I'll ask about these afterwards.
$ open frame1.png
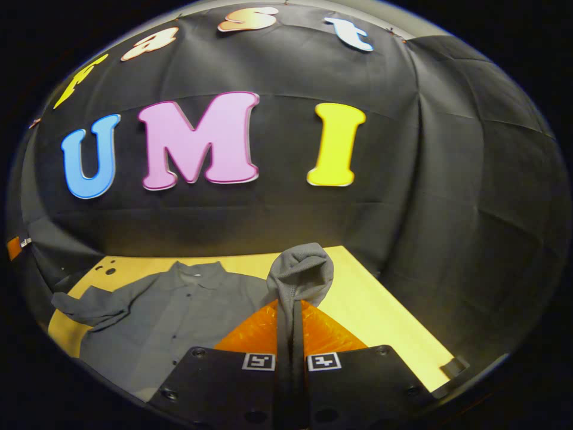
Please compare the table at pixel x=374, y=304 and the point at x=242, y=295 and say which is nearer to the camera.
The table at pixel x=374, y=304.
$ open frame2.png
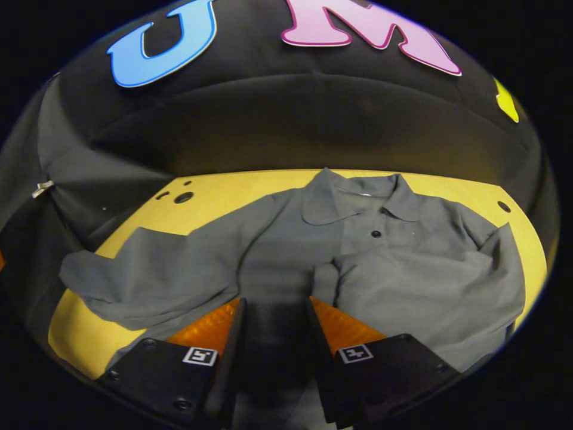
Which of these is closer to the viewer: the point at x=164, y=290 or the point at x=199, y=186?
The point at x=164, y=290.
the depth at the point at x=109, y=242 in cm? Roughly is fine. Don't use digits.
Thirty centimetres.
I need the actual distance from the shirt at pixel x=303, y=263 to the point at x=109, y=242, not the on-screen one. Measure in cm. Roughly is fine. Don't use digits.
Forty-five centimetres.
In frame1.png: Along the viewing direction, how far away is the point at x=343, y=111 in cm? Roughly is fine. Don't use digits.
Fifty centimetres.
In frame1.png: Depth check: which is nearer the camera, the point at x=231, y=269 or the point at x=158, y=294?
The point at x=158, y=294.
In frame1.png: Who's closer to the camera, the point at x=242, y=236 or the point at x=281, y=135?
The point at x=281, y=135.
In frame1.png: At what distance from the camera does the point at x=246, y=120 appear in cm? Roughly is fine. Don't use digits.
Forty-six centimetres.
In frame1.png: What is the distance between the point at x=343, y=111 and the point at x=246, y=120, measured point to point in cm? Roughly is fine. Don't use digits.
Twenty-nine centimetres.
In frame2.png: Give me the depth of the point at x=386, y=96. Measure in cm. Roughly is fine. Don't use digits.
Twenty-six centimetres.
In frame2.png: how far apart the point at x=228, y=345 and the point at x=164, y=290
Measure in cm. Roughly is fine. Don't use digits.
Seventeen centimetres.
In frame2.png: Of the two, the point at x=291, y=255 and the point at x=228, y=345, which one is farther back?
The point at x=291, y=255.
